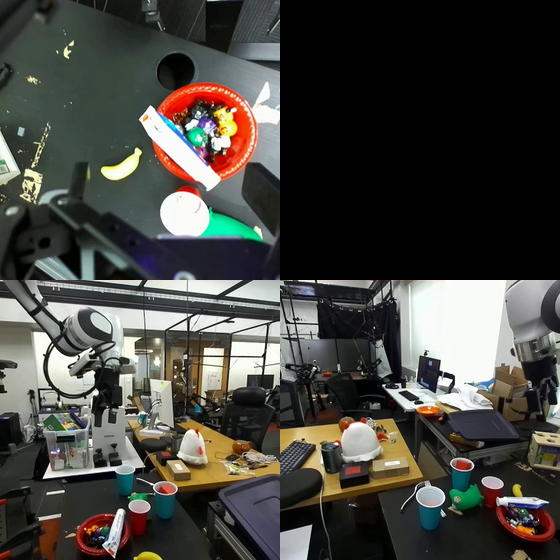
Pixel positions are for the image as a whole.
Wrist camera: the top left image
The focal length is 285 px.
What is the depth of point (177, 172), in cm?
51.5
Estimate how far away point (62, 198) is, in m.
0.12
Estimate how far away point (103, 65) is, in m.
0.60
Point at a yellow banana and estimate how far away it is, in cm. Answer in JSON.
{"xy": [121, 167], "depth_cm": 57.6}
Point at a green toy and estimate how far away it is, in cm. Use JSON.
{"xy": [229, 225], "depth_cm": 50.3}
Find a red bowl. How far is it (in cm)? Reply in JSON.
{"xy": [243, 150], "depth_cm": 48.4}
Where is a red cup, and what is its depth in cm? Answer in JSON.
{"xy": [184, 213], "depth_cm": 47.3}
